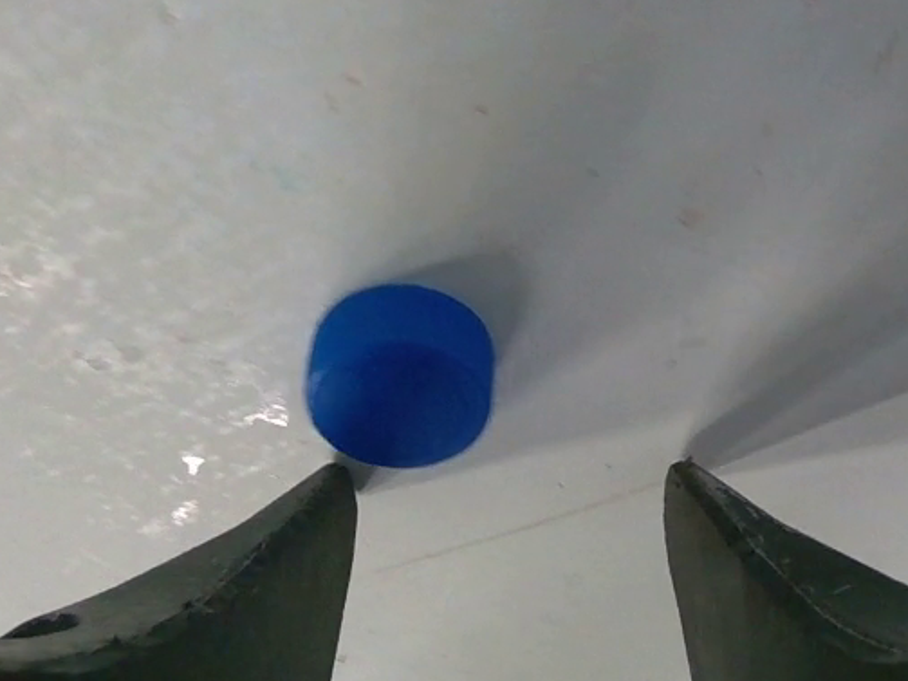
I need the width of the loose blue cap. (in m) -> 0.028 m
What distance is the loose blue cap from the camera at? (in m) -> Roughly 0.115 m from the viewpoint.
